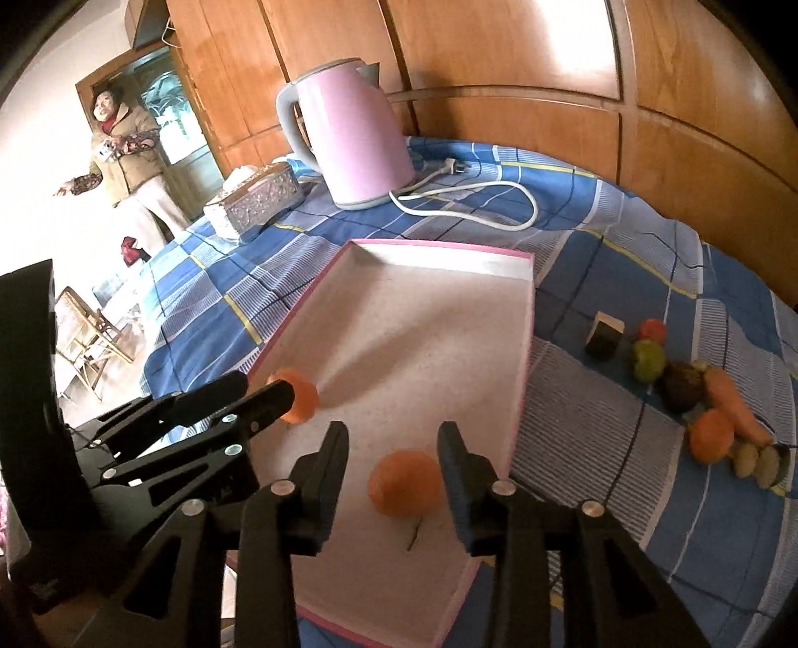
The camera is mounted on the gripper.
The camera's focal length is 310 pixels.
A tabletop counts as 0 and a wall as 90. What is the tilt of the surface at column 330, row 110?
84 degrees.
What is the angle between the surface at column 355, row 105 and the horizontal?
86 degrees.
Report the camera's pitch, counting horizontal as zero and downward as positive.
45 degrees.
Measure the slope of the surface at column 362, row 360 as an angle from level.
2 degrees.
